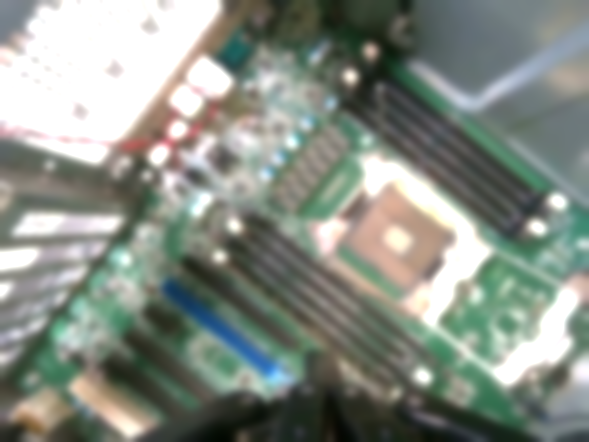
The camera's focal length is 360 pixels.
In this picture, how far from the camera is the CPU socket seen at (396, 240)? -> 23.8 cm
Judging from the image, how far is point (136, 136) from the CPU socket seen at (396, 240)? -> 17.4 cm
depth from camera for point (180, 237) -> 24.0 cm
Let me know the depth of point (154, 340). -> 24.0 cm
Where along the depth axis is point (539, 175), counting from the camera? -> 23.6 cm
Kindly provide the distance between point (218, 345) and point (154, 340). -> 4.2 cm
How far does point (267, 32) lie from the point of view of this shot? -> 22.8 cm
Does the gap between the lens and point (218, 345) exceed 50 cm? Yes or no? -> no
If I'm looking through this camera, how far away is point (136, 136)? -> 21.0 cm
